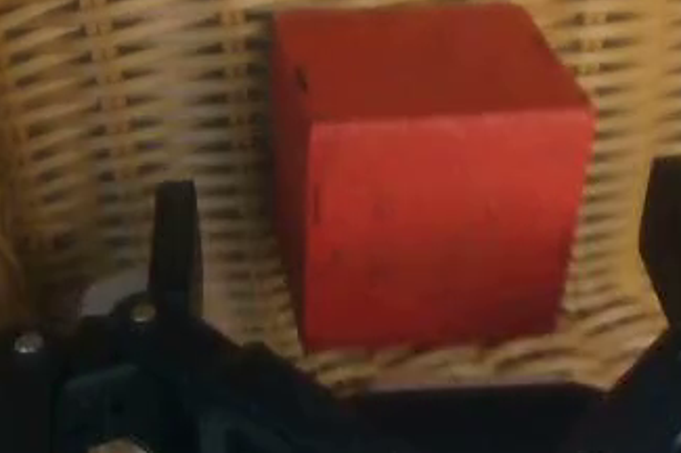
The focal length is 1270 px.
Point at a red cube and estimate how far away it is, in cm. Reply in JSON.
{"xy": [434, 131], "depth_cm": 21.6}
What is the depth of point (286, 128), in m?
0.242
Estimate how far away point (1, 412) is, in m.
0.170
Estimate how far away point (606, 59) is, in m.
0.269
